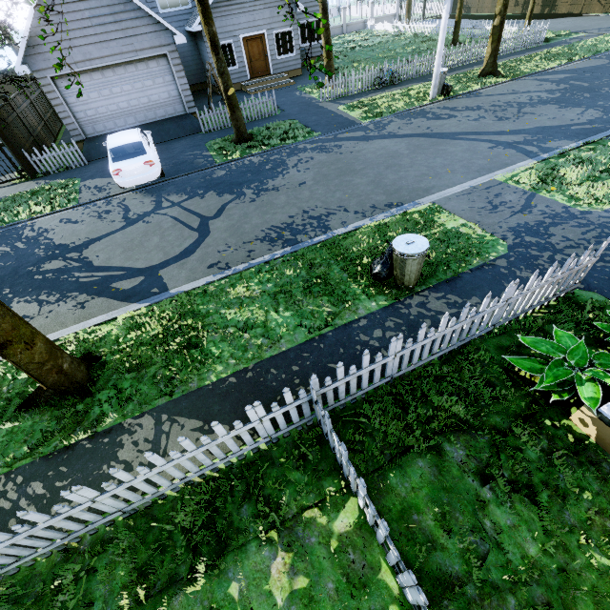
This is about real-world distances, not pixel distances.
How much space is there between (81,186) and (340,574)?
15.1m

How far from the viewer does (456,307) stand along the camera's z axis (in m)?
5.72

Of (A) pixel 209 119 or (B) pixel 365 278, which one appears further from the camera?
(A) pixel 209 119

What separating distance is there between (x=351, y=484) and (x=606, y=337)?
186 inches

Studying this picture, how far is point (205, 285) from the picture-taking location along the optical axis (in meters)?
7.12

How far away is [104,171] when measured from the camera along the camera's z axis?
13117 mm

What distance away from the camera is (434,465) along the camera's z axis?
3.88 meters

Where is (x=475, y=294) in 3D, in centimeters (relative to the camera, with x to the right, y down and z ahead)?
(328, -21, 589)

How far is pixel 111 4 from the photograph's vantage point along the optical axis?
12461 millimetres

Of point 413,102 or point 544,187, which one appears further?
point 413,102

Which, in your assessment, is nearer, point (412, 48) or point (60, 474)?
point (60, 474)

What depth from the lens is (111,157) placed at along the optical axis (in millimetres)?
10930

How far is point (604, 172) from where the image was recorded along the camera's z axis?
27.5 ft

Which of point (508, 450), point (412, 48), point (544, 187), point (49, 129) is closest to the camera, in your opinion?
point (508, 450)

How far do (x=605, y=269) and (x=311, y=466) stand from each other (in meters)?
6.68

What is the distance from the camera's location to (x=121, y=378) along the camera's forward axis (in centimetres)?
556

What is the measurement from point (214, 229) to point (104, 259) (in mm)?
3141

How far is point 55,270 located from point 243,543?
8.72 metres

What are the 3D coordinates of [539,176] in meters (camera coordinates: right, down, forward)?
(6.69, -3.65, 8.68)

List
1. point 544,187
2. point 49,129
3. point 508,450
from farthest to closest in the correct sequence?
1. point 49,129
2. point 544,187
3. point 508,450

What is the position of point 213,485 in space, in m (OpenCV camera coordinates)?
(-1.21, 2.40, 4.05)

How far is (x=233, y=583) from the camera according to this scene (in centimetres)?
332

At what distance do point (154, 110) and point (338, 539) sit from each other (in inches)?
744
